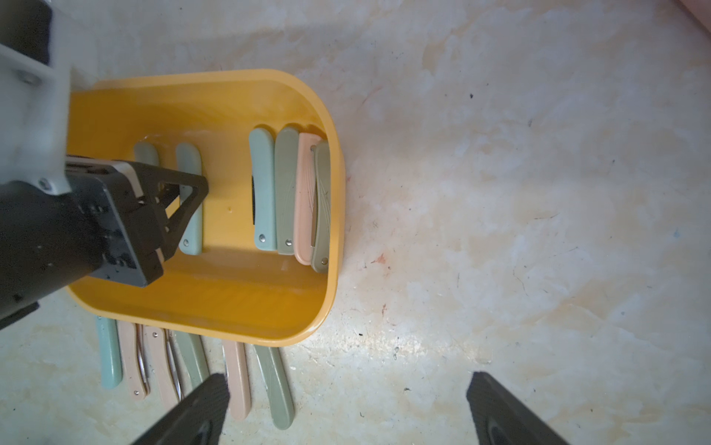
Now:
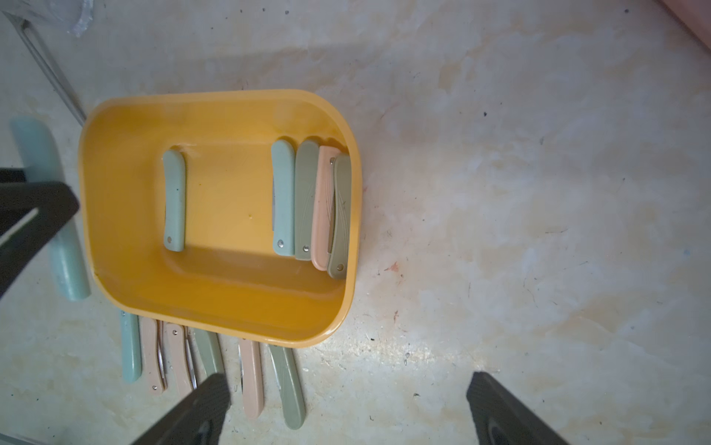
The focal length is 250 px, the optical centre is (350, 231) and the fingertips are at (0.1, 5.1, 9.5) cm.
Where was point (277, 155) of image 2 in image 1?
[256, 144]
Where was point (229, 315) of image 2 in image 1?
[211, 315]
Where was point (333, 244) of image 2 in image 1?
[316, 237]
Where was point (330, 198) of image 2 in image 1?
[312, 189]
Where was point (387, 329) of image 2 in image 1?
[375, 323]
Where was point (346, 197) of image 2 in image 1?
[327, 187]
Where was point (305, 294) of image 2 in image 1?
[290, 290]
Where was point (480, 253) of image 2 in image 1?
[468, 241]
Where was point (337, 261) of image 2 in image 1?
[321, 254]
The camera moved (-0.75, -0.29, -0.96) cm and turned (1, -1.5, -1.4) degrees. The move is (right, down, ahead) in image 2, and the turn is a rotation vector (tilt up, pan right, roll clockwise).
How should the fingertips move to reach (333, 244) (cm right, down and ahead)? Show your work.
Same point in image 1: (316, 237)
Lens distortion: small, but non-square pixels can throw off triangulation
Depth by eye ≈ 21.3 cm
Right of the camera = (x − centre x) × depth / focal length = (333 − 350) × 21.3 / 250 = -1.4 cm
Down from the camera = (y − centre y) × depth / focal length = (244 − 231) × 21.3 / 250 = 1.1 cm
From the fingertips = (right, down, depth) − fingertips = (-1.4, 1.1, 21.3) − (0.1, 5.1, 9.5) = (-1.5, -4.0, 11.8) cm
Is that point where the fingertips would close? no
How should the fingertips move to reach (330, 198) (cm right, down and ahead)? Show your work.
Same point in image 1: (312, 189)
Lens distortion: small
Corrected for the turn = (312, 189) rotated by (-1, 1.5, 1.4) degrees = (320, 193)
Parallax in x = 320 − 330 = -10 px
Pixels from centre = 320 − 350 = -30 px
Depth = (focal length × move right − pixels from centre × move ahead) / parallax = (250 × (-0.75) − (-30) × (-0.96)) / (-10) = (-187.5 − 28.8) / (-10) = -216.3 / (-10) = 21.6 cm
Right of the camera ≈ -1.7 cm
Down from the camera ≈ -2.6 cm
From the fingertips = (right, down, depth) − fingertips = (-1.7, -2.6, 21.6) − (0.1, 5.1, 9.5) = (-1.8, -7.7, 12.1) cm
Is that point where the fingertips would close? no
